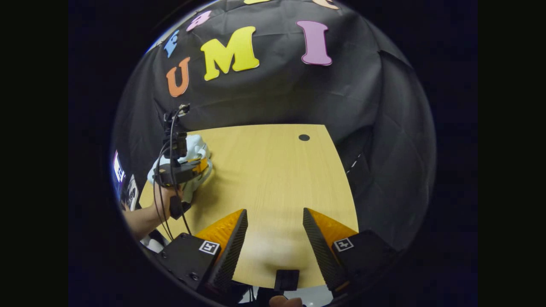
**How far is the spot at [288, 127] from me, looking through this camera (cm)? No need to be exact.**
Approximately 73 centimeters.

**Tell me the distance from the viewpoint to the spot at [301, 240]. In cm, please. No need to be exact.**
Approximately 32 centimeters.

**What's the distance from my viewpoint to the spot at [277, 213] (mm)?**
Approximately 392 millimeters.

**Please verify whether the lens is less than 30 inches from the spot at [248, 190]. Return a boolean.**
True

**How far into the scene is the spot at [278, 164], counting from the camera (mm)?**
Approximately 541 millimeters.

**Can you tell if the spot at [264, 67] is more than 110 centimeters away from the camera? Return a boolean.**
False

